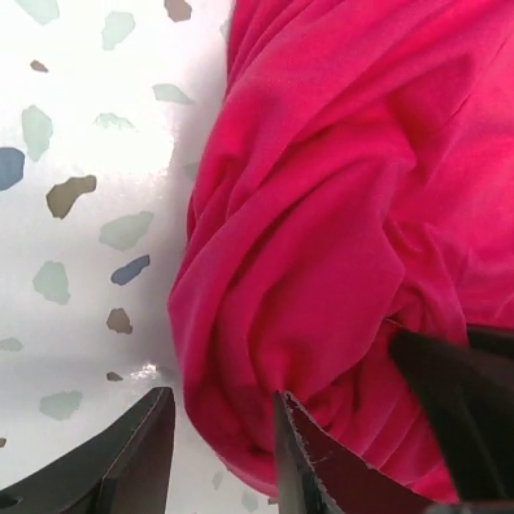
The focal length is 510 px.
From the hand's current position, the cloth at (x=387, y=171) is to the right.
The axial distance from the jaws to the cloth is 66 mm.
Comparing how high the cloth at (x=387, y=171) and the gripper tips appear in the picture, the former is higher.
